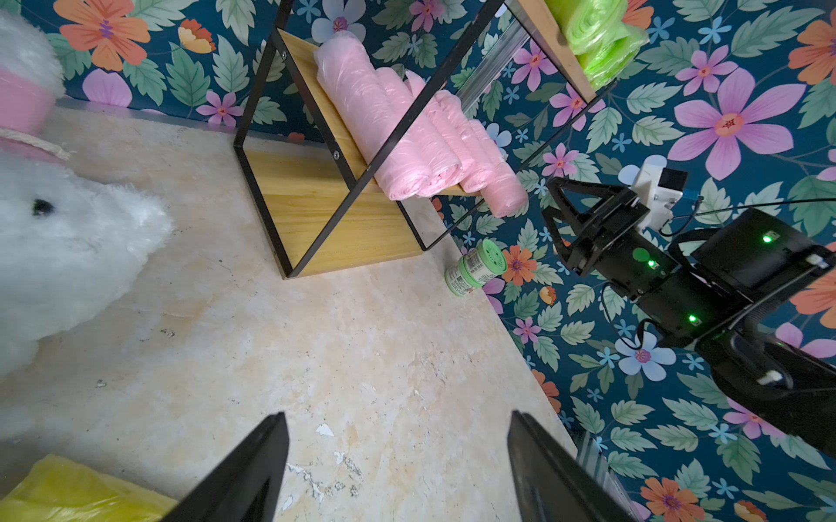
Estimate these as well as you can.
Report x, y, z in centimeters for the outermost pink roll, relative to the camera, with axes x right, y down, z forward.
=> (14.0, -9.3, 41.8)
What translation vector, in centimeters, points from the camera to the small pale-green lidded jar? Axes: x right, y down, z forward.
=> (13.2, 0.6, 54.4)
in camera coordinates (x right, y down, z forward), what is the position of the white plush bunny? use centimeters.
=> (-21.9, -1.2, 18.5)
